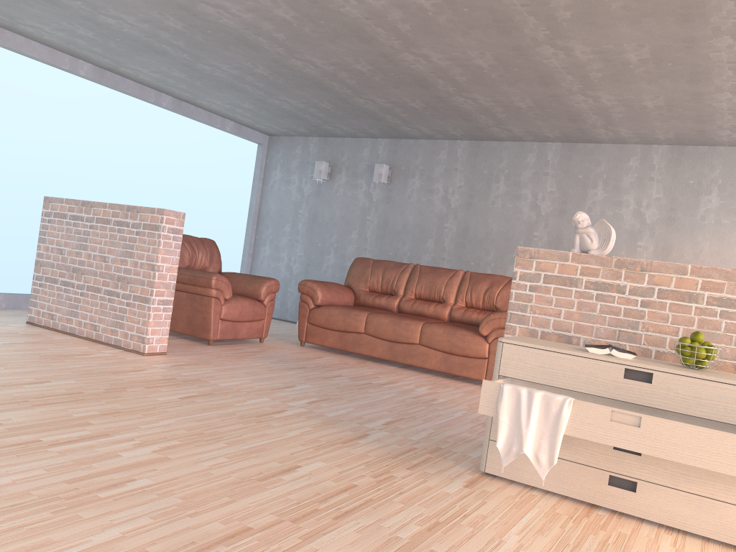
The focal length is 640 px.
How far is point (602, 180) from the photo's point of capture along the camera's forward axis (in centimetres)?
659

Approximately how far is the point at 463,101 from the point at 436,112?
0.54 m

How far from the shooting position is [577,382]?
264 cm

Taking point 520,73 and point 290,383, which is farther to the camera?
point 520,73

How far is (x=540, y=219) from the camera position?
6.88 metres

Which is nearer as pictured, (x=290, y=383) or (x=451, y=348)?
(x=290, y=383)

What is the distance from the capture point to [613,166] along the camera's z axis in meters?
6.55

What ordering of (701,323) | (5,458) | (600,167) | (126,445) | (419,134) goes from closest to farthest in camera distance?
(5,458) < (126,445) < (701,323) < (600,167) < (419,134)

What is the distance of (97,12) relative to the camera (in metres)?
4.82

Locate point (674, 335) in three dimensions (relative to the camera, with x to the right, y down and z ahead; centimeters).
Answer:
(139, 27, 288)

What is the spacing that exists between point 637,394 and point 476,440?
1.11 metres

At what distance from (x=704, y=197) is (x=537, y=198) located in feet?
5.23

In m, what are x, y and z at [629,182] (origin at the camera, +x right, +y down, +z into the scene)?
(2.65, -0.95, 6.46)

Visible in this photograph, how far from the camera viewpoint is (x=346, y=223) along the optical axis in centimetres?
809

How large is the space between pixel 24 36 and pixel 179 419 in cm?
447

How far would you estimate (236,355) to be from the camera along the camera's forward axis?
513 centimetres

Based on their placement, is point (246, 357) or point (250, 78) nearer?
point (246, 357)

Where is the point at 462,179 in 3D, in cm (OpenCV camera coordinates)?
(109, -112, 735)

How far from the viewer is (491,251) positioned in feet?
23.4

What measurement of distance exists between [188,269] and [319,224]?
9.76 ft

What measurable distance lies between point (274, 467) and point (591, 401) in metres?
1.36

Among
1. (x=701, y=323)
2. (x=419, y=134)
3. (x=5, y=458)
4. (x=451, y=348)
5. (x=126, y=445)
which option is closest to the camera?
(x=5, y=458)

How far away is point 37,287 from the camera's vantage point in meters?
5.19
